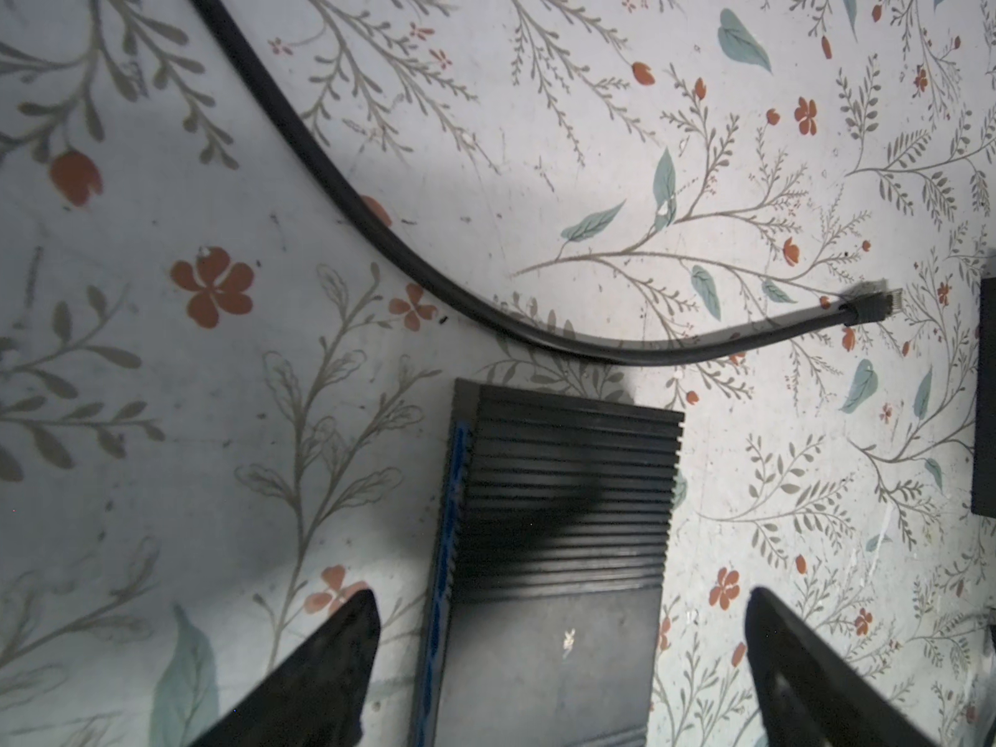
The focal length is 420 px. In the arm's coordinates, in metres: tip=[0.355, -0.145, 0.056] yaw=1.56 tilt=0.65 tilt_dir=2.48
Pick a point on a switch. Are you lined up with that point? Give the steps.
Switch: at (559, 505)
Going straight down, the gripper lands at: (529, 584)
Offset right in the image ≈ 0.009 m
Offset up in the image ≈ 0.018 m
Image right, in the arm's axes = (cos(yaw), sin(yaw)) = (cos(1.56), sin(1.56)) = (0.011, 1.000)
Image up, in the arm's axes = (-sin(yaw), cos(yaw)) = (-1.000, 0.011)
Move = offset right · image right + offset up · image up = 0.009 · (0.011, 1.000) + 0.018 · (-1.000, 0.011) = (-0.018, 0.009) m
Target = tip + move = (0.355, -0.145) + (-0.018, 0.009) = (0.337, -0.136) m
Length of the move = √((-0.018)² + 0.009²) = 0.02012 m
Lined up (within 0.02 m)? 0.02012 ≥ 0.02, so no
